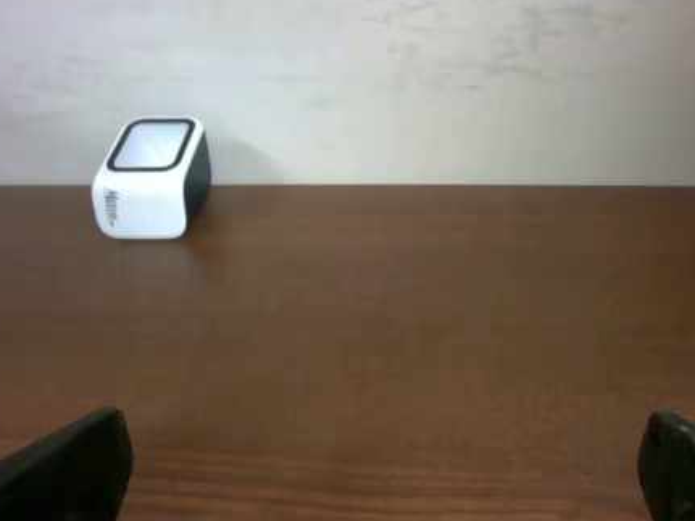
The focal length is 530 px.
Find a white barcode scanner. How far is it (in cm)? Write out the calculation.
Position in the image: (152, 183)
Opposite edges: (95, 178), (210, 178)
Apparent size = 210 - 95 = 115 px
Physical size ≈ 11.3 cm
Depth = focal length × physical size / apparent size = 530 × 11.3 / 115 = 52.1 cm
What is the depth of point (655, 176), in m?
0.61
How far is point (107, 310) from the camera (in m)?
0.41
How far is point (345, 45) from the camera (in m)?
0.56
